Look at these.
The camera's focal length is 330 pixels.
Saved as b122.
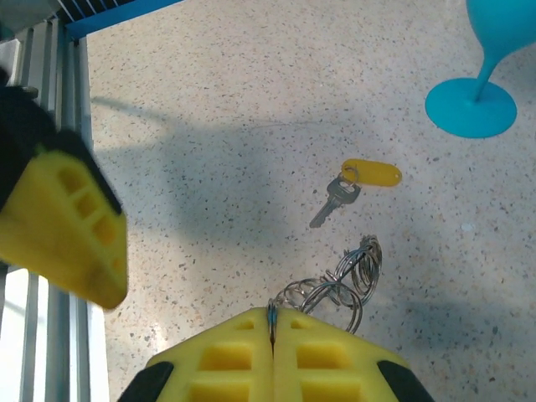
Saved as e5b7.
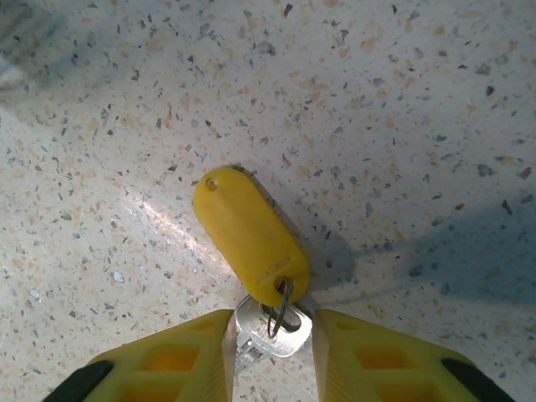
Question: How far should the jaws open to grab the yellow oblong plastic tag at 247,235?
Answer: About 2.2 cm.

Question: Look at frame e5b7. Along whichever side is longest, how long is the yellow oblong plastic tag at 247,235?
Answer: About 4.8 cm.

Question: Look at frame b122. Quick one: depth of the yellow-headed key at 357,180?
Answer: About 27.3 cm.

